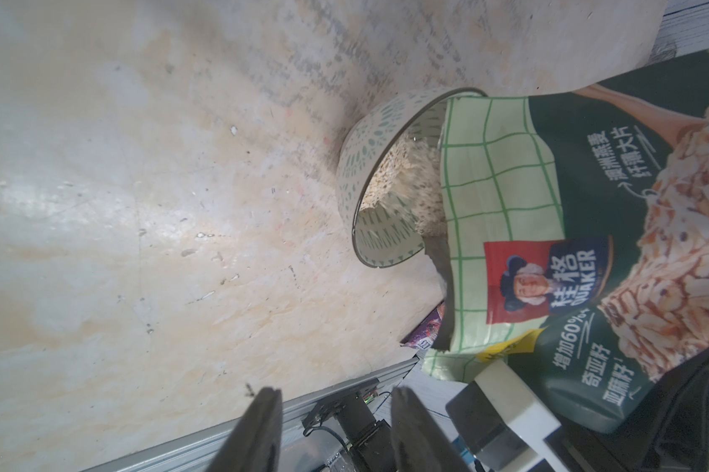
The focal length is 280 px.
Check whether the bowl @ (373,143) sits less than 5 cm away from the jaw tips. nope
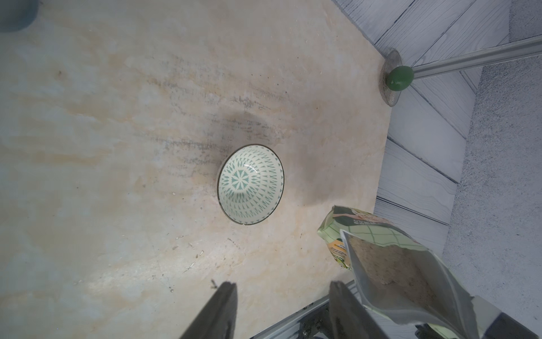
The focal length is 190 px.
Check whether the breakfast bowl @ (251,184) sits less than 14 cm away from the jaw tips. nope
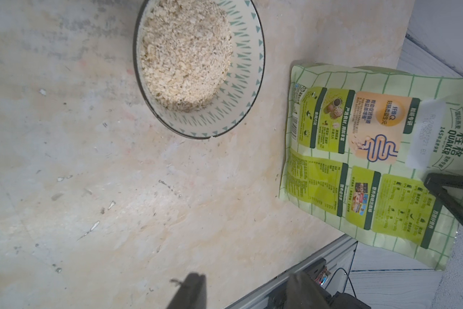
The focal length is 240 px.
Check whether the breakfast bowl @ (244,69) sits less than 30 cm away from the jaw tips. yep
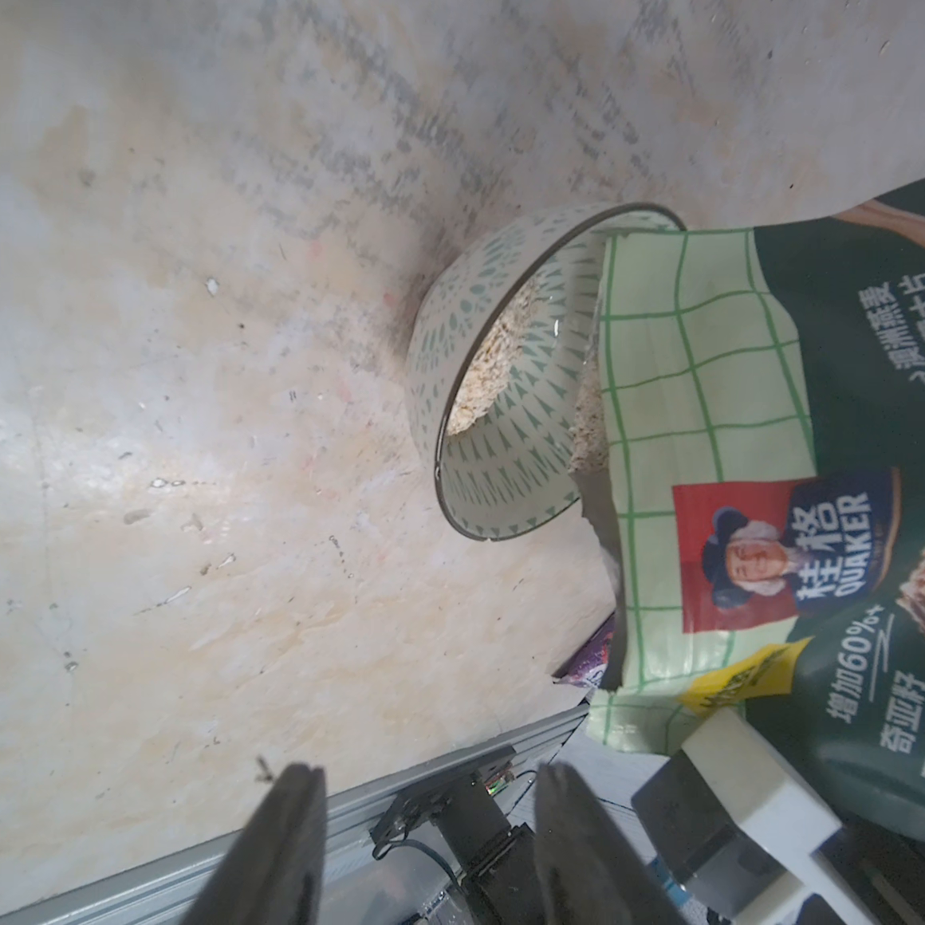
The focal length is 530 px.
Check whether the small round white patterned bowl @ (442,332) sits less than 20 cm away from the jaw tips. yep
